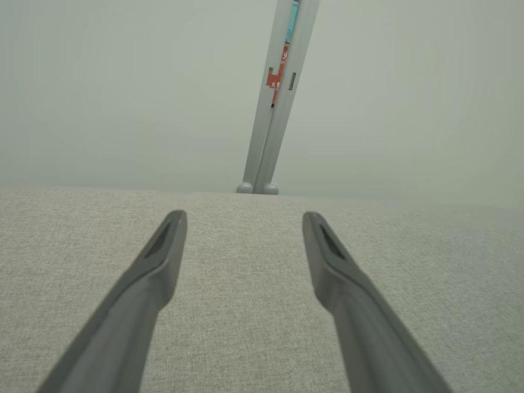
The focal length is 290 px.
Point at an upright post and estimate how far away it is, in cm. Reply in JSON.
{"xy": [276, 119], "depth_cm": 64.5}
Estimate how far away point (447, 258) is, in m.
0.32
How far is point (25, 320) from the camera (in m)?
0.19
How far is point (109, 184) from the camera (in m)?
0.66
